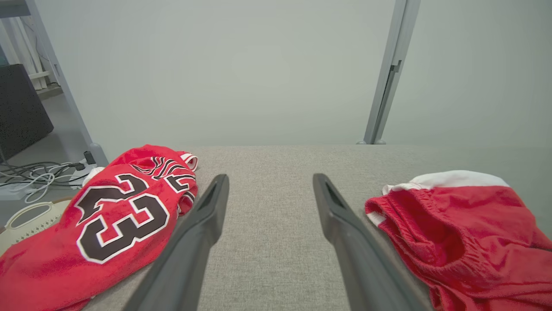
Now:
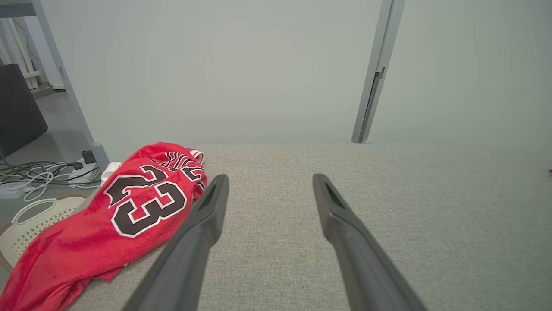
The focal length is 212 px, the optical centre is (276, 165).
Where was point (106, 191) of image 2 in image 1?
[77, 204]
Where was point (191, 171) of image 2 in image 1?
[177, 180]
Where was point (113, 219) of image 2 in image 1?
[79, 241]
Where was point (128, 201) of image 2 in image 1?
[98, 218]
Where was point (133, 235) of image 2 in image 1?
[101, 260]
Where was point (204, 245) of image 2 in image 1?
on the gripper
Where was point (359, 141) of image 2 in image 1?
[372, 140]
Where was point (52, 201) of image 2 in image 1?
[48, 205]
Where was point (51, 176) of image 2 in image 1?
[53, 177]
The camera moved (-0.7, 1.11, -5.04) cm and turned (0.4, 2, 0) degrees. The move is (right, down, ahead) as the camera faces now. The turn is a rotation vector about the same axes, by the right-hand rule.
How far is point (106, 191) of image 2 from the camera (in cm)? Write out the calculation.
Match in image 1: (77, 204)
Lens distortion: too large to triangulate
Depth ≈ 26.2 cm
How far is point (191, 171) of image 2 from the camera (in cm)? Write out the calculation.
Match in image 1: (177, 180)
Lens distortion: small
Without the rotation = (177, 180) rotated by (-0.4, -2, 0) degrees = (168, 182)
Parallax in x = 168 - 191 = -23 px
Pixels from centre = 168 - 276 = -108 px
Depth = (focal length · move right - pixels from centre · move ahead) / parallax = (212 · (-0.7) - (-108) · (-5.04)) / (-23) = (-148.4 - 544.32) / (-23) = -692.72 / (-23) = 30.1 cm
